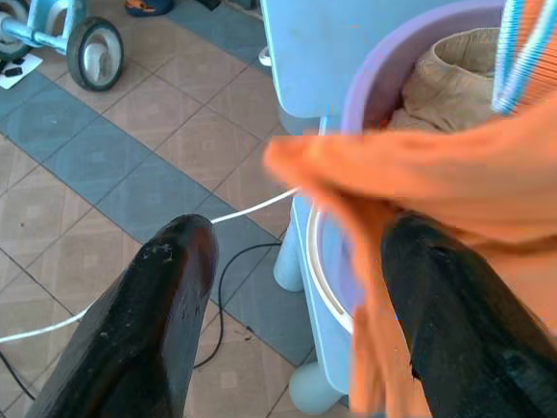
The z-distance from the camera to the spot at (21, 30) is 101.1 centimeters.
The camera is separated from the spot at (45, 8) by 100.7 centimeters.
The estimated depth of the spot at (33, 138) from the camera is 98.7 centimeters.
Measured in 3D, the distance from the spot at (33, 138) to the spot at (45, 8) is 34.5 centimeters.
